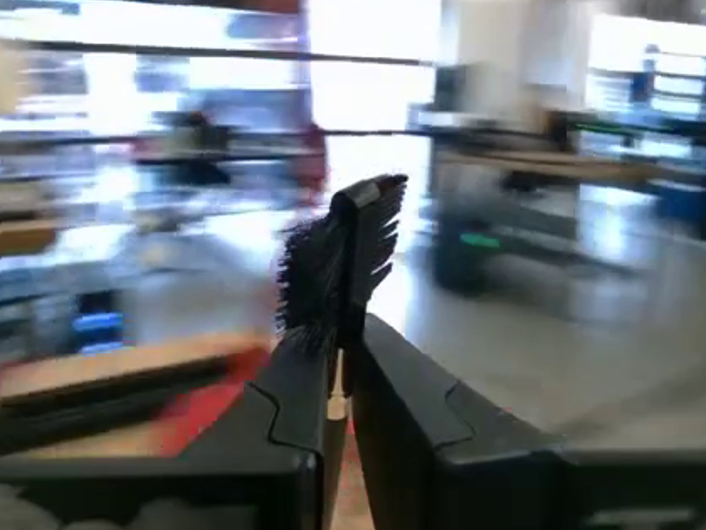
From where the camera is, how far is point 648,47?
3.825m

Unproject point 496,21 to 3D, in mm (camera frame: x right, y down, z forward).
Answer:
(990, -1701, 3867)

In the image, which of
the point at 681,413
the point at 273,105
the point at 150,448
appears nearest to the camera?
the point at 150,448

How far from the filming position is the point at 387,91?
4065 millimetres

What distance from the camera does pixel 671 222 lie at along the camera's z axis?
12.187ft

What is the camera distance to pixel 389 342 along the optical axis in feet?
0.300

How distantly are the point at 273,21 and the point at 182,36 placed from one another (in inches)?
25.09

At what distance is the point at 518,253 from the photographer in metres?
3.454

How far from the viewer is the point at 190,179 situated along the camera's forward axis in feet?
11.767

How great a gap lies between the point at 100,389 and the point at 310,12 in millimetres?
3691

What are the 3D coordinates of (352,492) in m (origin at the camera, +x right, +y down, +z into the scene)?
(-0.002, 0.178, 0.436)

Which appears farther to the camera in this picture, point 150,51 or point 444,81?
point 444,81

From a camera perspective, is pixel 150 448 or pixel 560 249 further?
pixel 560 249

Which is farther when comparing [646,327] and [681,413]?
[646,327]

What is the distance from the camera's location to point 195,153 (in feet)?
11.693

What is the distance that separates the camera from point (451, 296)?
11.656ft

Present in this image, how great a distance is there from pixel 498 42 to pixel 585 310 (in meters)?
1.925

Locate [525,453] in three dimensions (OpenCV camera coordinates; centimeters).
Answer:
(1.7, 1.9, 5.8)

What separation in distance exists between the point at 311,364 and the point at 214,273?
145.44 inches

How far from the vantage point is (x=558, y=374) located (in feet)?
8.355

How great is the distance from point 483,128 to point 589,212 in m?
0.884

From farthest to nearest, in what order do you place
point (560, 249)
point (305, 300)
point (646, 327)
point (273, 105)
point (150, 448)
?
point (273, 105), point (560, 249), point (646, 327), point (150, 448), point (305, 300)

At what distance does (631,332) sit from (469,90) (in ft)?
6.456
